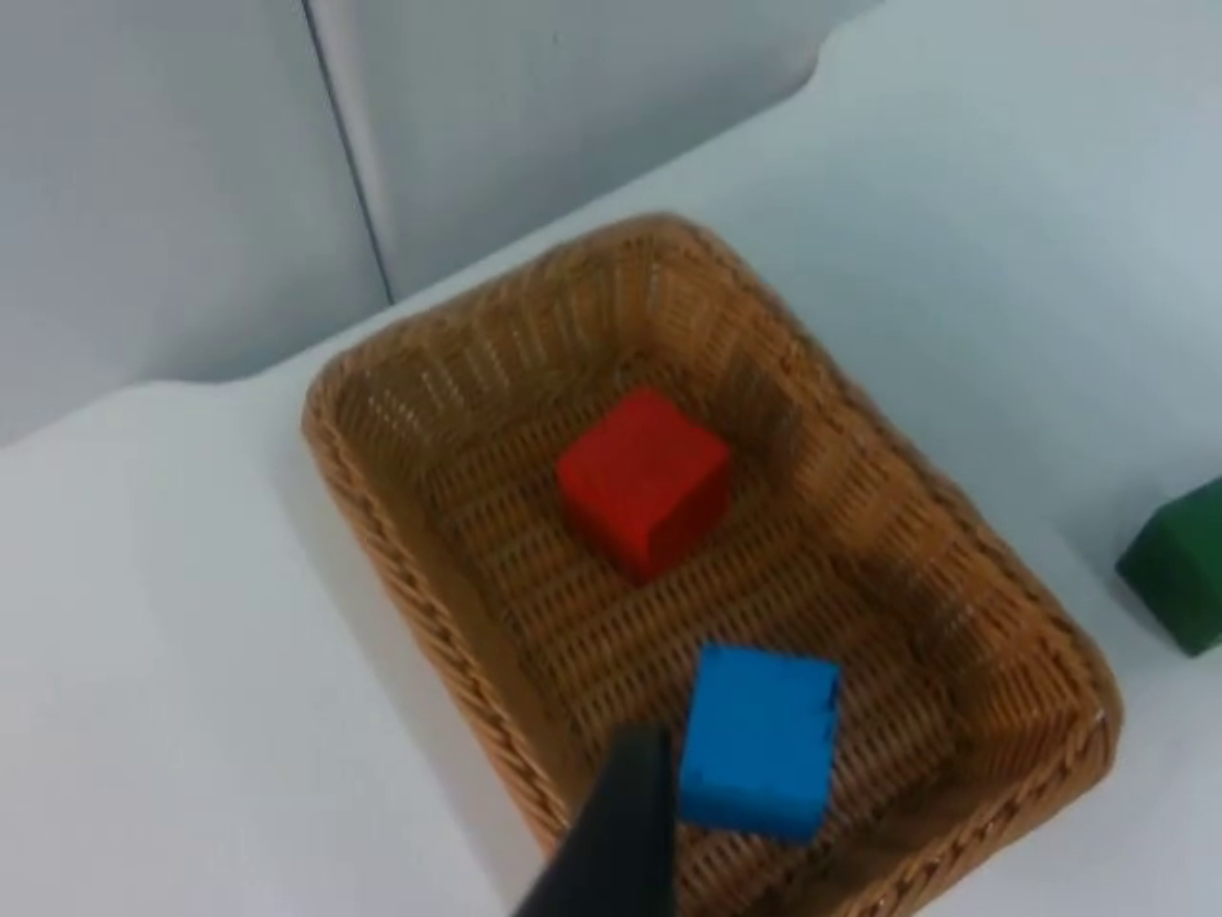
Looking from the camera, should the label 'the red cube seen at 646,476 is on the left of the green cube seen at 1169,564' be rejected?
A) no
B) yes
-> A
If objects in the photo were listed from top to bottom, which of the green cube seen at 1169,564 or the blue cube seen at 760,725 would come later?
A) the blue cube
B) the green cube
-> A
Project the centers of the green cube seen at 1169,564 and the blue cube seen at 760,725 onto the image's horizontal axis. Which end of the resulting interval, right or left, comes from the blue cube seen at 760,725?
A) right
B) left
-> B
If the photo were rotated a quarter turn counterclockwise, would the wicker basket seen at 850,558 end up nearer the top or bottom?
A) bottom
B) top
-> B
